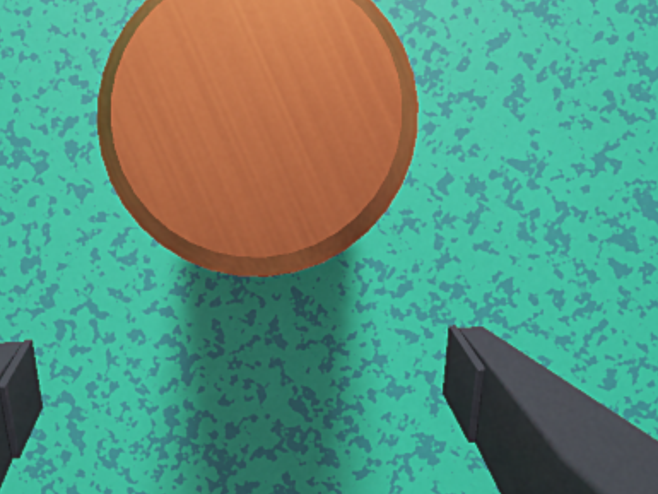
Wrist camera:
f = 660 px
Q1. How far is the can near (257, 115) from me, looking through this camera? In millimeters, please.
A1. The depth is 131 millimeters.

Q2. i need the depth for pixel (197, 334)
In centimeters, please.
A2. It's roughly 25.1 centimeters from the lens.

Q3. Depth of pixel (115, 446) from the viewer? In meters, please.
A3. The depth is 0.249 meters.

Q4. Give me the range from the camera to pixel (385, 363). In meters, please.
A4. Its depth is about 0.256 meters.

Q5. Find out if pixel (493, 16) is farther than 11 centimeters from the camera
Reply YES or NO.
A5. YES

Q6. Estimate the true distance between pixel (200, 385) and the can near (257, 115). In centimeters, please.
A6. I'd say 14.8 centimeters.

